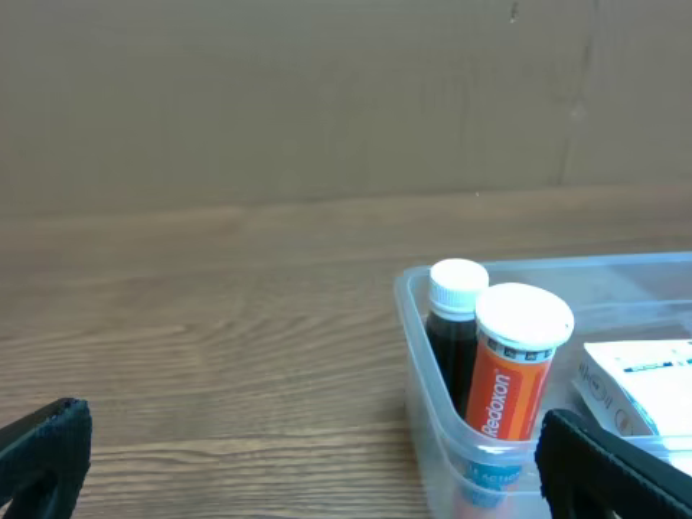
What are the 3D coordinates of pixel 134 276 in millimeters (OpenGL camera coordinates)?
(-214, -17, -459)

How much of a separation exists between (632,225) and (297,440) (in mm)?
463

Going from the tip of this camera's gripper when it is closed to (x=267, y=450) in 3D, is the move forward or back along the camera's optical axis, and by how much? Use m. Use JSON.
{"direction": "forward", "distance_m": 0.189}

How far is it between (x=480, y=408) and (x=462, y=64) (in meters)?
0.49

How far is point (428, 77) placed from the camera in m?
0.57

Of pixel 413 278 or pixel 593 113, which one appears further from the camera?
pixel 593 113

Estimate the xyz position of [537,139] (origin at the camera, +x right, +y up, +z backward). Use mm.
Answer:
(248, 157, -627)

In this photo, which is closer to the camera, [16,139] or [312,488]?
[312,488]

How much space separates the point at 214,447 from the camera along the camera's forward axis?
0.936 ft

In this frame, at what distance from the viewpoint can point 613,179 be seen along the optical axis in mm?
667

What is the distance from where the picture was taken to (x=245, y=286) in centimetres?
44.2

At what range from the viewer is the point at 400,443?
0.953 ft

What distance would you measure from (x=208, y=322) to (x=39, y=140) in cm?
36.2

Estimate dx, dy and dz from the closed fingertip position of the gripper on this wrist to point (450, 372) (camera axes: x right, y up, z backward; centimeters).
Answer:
(6.1, -2.4, -15.1)

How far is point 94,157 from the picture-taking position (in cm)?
56.7

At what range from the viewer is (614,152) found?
0.65m

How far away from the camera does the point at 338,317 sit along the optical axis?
1.318ft

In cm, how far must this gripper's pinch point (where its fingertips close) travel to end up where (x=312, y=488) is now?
19.4

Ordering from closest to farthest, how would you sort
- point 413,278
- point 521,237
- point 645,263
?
point 413,278 < point 645,263 < point 521,237

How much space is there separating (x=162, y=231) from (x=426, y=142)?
1.144 ft

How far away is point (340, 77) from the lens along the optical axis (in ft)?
1.84

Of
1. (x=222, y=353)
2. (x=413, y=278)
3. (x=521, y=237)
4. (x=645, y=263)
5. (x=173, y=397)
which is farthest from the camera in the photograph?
(x=521, y=237)

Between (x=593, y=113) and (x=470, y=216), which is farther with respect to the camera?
(x=593, y=113)

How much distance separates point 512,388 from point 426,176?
48.4cm

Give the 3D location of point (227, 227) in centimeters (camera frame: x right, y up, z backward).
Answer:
(-14.4, 3.9, -55.6)

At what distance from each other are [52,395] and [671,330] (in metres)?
0.42

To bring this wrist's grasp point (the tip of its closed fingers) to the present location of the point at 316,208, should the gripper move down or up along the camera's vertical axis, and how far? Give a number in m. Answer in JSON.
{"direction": "up", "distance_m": 0.099}
